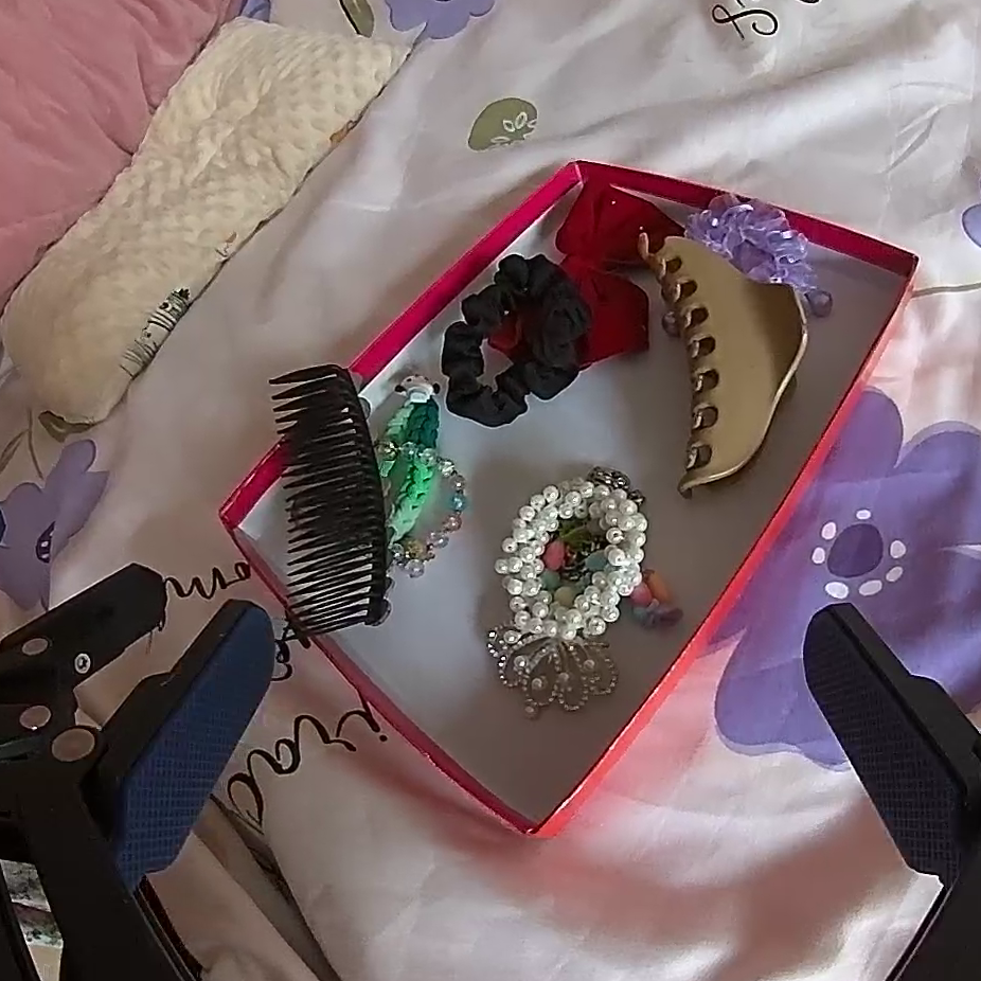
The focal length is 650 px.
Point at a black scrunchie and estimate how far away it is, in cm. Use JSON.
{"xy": [534, 291], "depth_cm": 30.5}
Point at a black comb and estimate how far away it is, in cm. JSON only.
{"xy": [335, 493], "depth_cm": 27.6}
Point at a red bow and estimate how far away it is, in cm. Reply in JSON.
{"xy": [605, 219], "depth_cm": 34.6}
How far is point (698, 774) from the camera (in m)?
0.19
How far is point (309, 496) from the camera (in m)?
0.28
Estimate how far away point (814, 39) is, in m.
0.35
